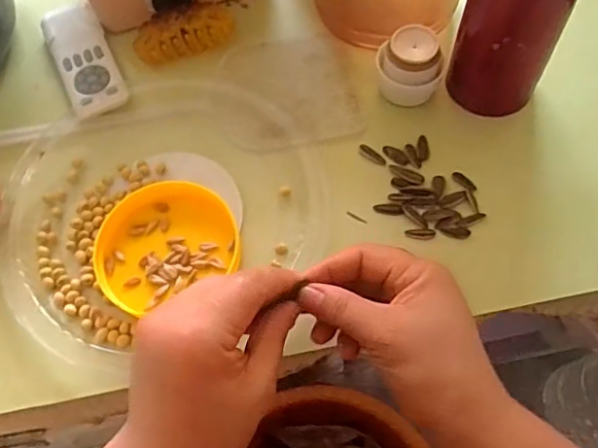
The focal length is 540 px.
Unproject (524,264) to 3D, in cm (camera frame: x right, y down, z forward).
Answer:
(15.7, 2.8, 37.8)

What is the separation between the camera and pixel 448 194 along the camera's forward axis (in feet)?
1.298

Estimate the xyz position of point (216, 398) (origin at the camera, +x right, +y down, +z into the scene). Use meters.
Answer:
(-0.039, 0.082, 0.255)

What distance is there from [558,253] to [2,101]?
0.467 m

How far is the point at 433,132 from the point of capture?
0.424 meters

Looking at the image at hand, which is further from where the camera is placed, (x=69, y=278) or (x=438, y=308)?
(x=69, y=278)

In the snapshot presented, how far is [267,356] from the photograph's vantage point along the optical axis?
11.09 inches

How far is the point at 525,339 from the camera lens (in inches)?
29.58

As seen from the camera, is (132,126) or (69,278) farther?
(132,126)

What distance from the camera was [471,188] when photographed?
397 mm

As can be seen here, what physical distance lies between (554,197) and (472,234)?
72mm

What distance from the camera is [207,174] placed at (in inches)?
16.30

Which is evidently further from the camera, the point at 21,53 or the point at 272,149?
the point at 21,53

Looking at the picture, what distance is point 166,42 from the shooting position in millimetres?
455

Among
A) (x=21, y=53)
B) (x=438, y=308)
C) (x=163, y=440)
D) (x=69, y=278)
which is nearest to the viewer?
(x=163, y=440)

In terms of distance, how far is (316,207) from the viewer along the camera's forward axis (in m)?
0.381

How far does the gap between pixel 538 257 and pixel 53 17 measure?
452 millimetres

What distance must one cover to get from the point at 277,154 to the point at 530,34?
0.635 feet

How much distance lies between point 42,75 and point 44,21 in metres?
0.050

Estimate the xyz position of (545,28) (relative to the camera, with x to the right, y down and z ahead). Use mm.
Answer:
(162, -129, 358)

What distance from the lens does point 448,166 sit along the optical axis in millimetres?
409

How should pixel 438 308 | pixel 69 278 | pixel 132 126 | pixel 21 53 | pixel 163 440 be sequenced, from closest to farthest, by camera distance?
1. pixel 163 440
2. pixel 438 308
3. pixel 69 278
4. pixel 132 126
5. pixel 21 53

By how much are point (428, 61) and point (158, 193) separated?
0.222 meters
